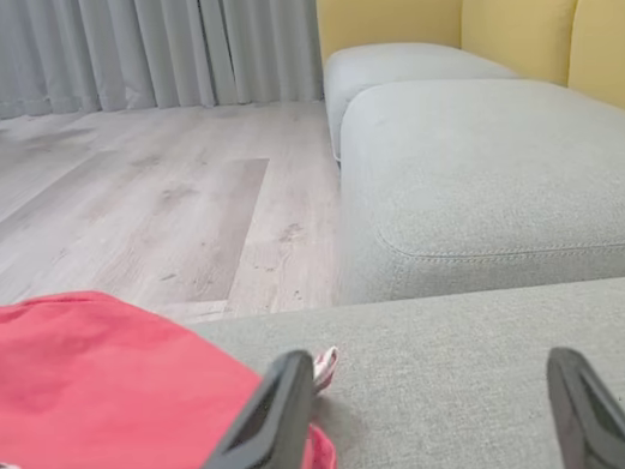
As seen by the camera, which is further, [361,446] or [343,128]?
[343,128]

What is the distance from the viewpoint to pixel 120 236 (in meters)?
1.664

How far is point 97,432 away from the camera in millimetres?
215

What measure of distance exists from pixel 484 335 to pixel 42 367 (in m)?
0.213

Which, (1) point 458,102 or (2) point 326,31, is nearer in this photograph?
(1) point 458,102

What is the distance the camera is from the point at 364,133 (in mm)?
1044

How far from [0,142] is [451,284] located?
9.612 ft

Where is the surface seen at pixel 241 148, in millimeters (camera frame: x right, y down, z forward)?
(-271, -341, 2556)

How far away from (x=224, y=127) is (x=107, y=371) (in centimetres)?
278.2

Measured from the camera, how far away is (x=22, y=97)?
363.5cm

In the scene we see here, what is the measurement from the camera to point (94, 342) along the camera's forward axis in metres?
0.267

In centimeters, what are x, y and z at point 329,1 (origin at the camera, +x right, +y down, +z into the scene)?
(8.9, -99.7, 272.5)

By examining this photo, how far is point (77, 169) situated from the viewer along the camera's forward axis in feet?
7.908

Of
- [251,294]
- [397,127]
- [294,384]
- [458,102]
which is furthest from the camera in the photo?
[251,294]

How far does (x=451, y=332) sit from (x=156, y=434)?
0.583 feet

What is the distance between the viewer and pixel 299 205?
5.850 ft

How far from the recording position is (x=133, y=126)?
3.138m

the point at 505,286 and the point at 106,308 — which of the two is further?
the point at 505,286

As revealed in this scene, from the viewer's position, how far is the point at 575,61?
147.3 centimetres

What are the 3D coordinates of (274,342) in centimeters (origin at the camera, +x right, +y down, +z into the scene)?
(-2.2, 6.4, 35.3)

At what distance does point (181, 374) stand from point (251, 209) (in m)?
1.561

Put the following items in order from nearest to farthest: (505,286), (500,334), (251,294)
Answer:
(500,334) → (505,286) → (251,294)

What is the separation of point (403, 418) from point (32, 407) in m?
0.148
